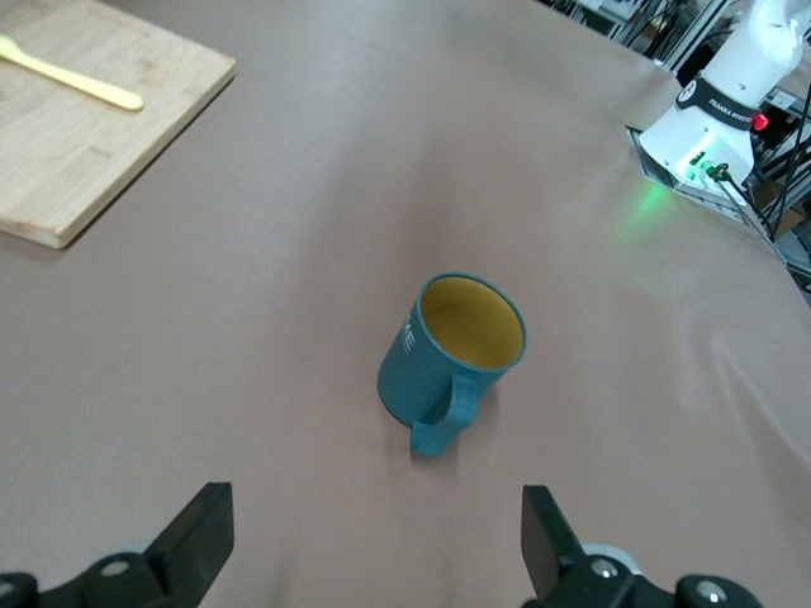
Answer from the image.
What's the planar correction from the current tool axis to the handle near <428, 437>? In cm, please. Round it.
2 cm to the right, then 4 cm down
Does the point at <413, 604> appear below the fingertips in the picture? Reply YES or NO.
YES
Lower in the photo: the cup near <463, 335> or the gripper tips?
the gripper tips
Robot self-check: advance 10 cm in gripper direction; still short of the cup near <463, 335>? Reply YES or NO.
YES
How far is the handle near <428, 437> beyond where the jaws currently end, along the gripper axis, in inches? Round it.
~6 in
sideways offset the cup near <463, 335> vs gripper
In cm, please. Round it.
5 cm to the right
